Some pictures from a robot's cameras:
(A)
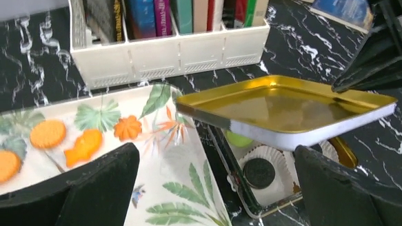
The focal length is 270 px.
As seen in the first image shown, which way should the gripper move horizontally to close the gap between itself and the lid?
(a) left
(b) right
(b)
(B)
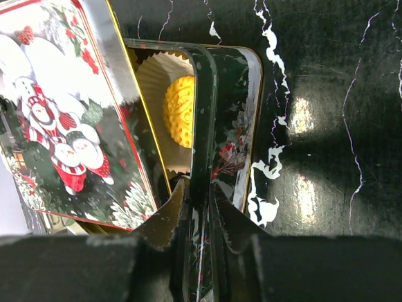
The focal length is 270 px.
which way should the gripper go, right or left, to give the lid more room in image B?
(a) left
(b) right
(b)
